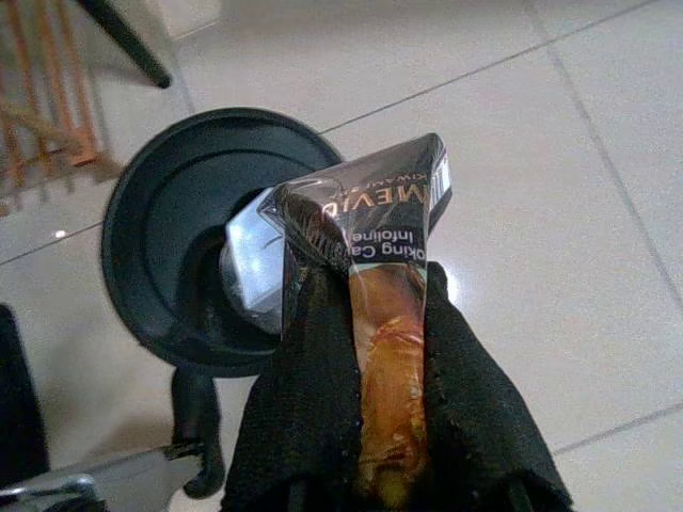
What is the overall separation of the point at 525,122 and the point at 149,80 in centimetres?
56.9

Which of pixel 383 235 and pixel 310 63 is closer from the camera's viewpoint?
pixel 383 235

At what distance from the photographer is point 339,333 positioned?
0.226ft

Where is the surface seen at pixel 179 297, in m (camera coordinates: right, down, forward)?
(-0.166, 0.044, 0.447)

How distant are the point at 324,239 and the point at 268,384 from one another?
3.2 cm

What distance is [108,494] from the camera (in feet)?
1.193

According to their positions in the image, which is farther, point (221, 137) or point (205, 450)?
point (205, 450)

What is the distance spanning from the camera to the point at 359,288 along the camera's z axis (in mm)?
72

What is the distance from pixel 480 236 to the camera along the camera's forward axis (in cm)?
61.8

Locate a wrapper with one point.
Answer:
(367, 229)

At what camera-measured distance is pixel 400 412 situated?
63mm

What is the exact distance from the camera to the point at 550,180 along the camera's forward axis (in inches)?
24.28

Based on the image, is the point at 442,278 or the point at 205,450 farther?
the point at 205,450

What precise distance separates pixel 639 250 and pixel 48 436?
0.884 meters

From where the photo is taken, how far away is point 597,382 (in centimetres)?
57.7

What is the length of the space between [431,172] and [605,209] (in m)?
0.629

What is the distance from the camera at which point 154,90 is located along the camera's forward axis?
668mm

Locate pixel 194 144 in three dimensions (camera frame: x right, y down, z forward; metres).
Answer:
(-0.147, -0.111, 0.437)
